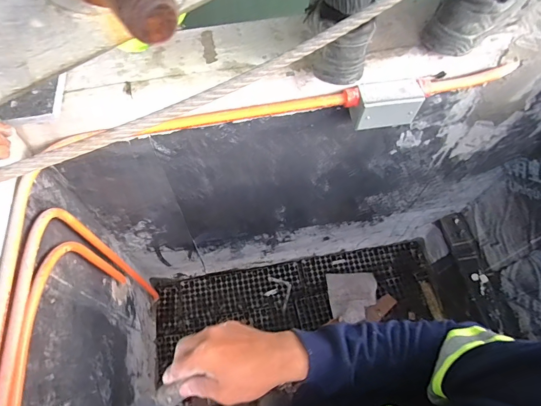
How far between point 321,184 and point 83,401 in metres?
0.789

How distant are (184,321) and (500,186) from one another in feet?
4.076

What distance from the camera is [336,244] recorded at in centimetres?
153.6

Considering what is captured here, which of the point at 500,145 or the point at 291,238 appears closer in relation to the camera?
the point at 500,145

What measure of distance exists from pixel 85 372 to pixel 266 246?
758mm

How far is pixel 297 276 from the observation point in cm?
157.1

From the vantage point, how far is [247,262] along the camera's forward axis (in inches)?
60.33

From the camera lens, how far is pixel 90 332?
0.873 meters

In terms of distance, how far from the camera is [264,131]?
786 millimetres

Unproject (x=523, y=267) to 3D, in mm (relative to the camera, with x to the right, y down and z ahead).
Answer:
(781, 199, 1199)

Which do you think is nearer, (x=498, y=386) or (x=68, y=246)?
(x=498, y=386)

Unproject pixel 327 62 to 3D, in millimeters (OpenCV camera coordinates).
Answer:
(89, -226, 597)

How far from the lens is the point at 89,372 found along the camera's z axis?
835mm

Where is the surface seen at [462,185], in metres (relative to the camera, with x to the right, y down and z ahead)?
(0.617, -0.058, 1.234)

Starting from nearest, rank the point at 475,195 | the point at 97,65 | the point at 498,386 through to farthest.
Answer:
1. the point at 498,386
2. the point at 97,65
3. the point at 475,195

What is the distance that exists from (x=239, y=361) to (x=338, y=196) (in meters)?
0.813

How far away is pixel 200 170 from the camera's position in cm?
87.1

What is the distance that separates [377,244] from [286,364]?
1244mm

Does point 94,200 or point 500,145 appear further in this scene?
point 500,145

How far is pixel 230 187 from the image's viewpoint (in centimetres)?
96.4

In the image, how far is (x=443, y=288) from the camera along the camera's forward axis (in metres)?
1.505

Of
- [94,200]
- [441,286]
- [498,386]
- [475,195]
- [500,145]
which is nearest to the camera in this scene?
[498,386]

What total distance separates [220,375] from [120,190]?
63.9cm
